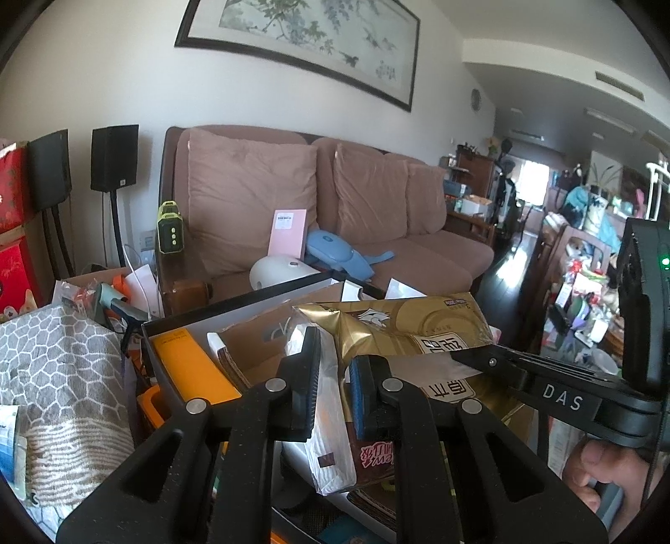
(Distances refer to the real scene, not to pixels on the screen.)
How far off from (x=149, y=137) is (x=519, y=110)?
4366mm

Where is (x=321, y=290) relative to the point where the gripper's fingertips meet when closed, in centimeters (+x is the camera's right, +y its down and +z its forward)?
(-1.3, -1.2, 16.5)

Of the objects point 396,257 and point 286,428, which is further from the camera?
point 396,257

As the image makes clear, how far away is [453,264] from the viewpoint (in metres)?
1.18

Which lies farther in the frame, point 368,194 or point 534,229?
point 534,229

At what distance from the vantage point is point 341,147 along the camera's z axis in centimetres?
111.9

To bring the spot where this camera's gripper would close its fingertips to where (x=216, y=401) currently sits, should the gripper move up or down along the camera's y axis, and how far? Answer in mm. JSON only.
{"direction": "down", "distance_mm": 51}

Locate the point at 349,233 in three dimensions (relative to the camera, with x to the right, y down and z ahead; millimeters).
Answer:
(77, -168, 1185)

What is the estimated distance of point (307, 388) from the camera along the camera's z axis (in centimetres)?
7.9

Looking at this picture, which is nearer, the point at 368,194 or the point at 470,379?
the point at 470,379

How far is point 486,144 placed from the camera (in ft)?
9.09

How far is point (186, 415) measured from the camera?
6.0 cm

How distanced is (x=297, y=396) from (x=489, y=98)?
4167 mm

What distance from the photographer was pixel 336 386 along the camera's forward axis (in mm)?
102

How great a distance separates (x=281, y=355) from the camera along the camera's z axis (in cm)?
27.0

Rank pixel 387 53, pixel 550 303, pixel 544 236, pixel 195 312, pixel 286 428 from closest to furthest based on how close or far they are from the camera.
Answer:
pixel 286 428, pixel 195 312, pixel 550 303, pixel 387 53, pixel 544 236

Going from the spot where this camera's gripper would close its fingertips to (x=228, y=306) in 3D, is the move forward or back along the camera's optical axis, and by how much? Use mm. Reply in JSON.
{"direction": "forward", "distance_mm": 121}

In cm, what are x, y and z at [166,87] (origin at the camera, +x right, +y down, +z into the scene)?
(-66.3, -72.8, 67.3)

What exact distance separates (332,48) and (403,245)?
1190 millimetres

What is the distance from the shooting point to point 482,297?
2019 millimetres

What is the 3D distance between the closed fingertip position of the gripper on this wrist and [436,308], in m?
0.07

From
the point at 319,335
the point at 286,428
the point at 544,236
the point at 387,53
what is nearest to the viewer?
the point at 286,428

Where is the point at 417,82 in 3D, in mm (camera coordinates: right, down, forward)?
(669, -1485, 1576)

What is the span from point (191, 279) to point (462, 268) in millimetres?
1203

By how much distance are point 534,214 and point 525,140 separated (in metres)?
1.37

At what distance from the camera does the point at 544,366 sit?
0.07m

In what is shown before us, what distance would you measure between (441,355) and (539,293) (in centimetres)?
160.0
